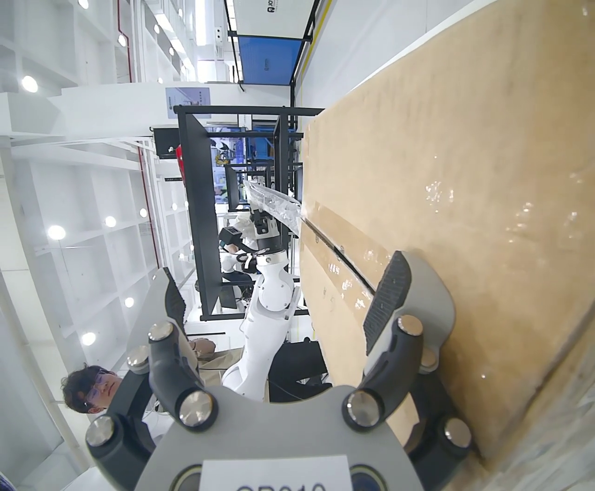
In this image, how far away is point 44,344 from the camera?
9.994 ft

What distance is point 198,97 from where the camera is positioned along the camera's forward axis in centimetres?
313.7

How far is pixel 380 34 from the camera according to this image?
136.7 cm

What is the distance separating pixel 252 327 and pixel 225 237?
0.22m

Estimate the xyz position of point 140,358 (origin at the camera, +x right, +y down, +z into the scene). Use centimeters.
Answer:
(-4.9, 3.5, 7.3)

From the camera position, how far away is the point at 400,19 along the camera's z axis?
3.778 ft

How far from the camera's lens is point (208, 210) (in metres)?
0.94

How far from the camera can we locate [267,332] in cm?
53.3

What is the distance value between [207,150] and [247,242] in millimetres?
636

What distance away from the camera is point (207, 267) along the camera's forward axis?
34.06 inches

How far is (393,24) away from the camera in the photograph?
121.8cm

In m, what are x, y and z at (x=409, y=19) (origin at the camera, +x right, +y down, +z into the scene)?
(0.652, -1.252, 1.082)

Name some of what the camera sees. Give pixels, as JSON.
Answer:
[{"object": "box", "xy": [465, 185]}]
